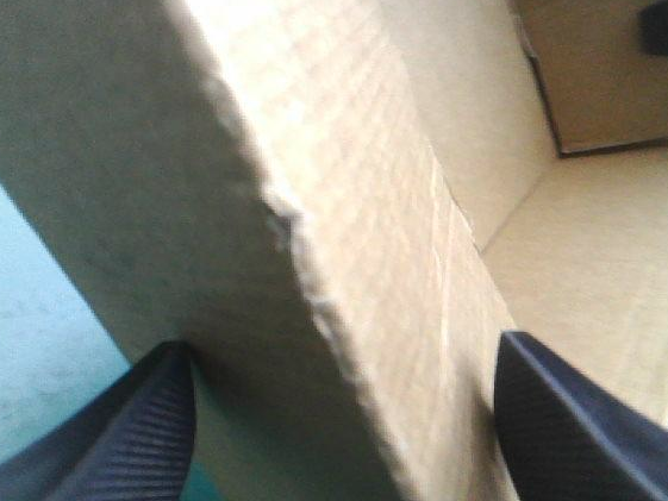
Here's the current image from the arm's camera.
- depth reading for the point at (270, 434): 119 mm
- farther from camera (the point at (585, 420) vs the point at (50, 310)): the point at (50, 310)
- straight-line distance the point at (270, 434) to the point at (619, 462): 66 mm
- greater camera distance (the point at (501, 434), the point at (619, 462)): the point at (501, 434)
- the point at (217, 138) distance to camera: 78 mm
